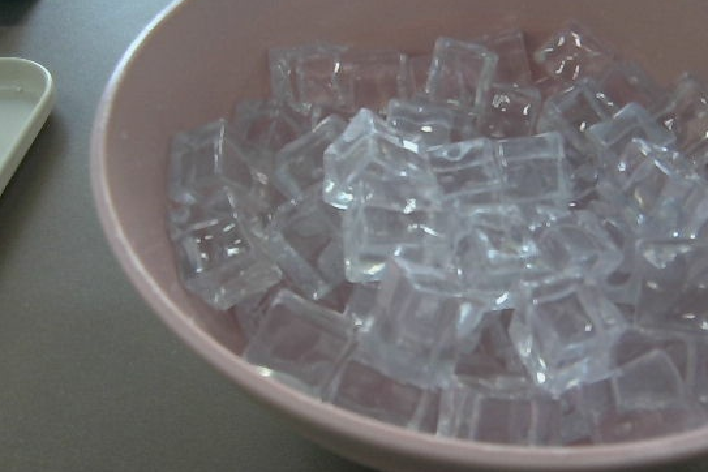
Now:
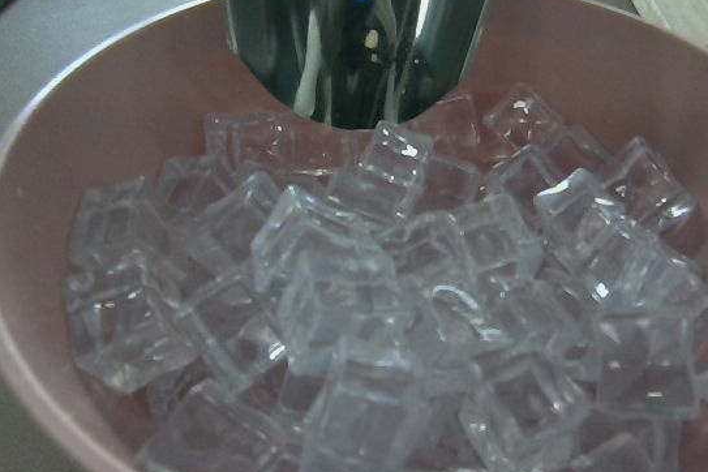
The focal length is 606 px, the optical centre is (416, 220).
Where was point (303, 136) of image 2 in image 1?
[371, 66]
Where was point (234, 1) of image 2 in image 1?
moved
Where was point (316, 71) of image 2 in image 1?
moved
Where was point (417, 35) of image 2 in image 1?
moved
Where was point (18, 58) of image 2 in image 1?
[86, 13]
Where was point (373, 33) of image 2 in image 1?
moved
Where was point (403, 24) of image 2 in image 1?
moved
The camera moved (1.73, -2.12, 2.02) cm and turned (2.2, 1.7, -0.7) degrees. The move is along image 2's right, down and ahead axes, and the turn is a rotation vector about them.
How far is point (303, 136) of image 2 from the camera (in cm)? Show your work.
Match in image 1: (371, 66)
Lens distortion: small
With the camera's turn undone = (371, 66) rotated by (-2.2, -1.7, 0.7) degrees = (355, 90)
Disparity in x = 355 - 303 = 52 px
Pixels from centre = 355 - 416 = -61 px
Depth = (focal length · move right - pixels from centre · move ahead) / disparity = (606 · 1.73 - (-61) · 2.02) / 52 = (1048.38 - (-123.22)) / 52 = 1171.6 / 52 = 22.5 cm
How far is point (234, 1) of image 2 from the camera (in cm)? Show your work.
Match in image 1: it moved, so can't triangulate
Depth by eye ≈ 16.9 cm
